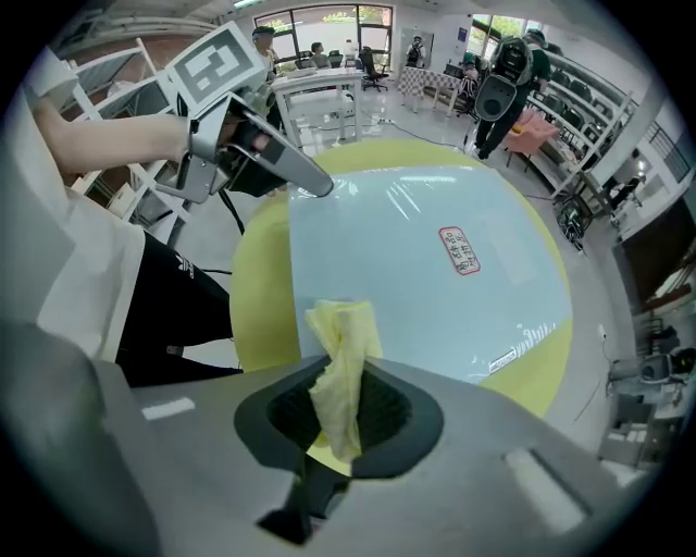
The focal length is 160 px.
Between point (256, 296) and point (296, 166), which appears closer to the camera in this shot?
point (296, 166)

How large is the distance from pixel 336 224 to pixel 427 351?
13.4 cm

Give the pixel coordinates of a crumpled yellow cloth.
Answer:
(339, 358)

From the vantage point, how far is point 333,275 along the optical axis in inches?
5.59

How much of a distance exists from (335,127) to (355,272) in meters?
2.52

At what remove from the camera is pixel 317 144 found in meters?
1.59

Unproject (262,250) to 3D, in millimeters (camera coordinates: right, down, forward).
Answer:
(-113, -32, 212)

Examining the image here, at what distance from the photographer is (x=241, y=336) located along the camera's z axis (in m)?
0.18

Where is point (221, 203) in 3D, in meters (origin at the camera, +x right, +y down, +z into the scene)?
(-1.244, -0.709, 1.359)

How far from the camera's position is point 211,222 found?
1293mm

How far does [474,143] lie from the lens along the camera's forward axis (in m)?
1.61

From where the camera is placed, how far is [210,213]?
1334mm

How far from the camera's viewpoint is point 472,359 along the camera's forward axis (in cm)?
11.2

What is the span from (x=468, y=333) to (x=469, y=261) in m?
0.06

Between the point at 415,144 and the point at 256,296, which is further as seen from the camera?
the point at 415,144

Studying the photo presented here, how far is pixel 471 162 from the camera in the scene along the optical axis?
0.27 metres

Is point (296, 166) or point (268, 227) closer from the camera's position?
point (296, 166)

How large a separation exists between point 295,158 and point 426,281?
16.3cm
